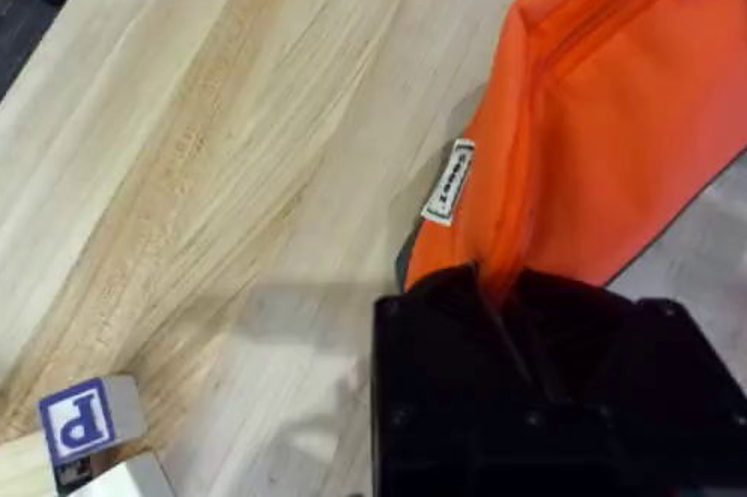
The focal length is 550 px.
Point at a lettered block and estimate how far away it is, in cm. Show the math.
Pixel: (90, 415)
Opposite edges: (80, 383), (103, 449)
Apparent size = sqrt((103 - 80)**2 + (449 - 383)**2) = 70 px
Actual size ~ 3.0 cm
Depth = focal length * actual size / apparent size = 550 * 3.0 / 70 = 23.6 cm
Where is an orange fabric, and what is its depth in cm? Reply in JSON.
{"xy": [662, 51], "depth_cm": 20.5}
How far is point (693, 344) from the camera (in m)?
0.12
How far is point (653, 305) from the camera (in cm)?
13.2
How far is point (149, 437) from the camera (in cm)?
26.1
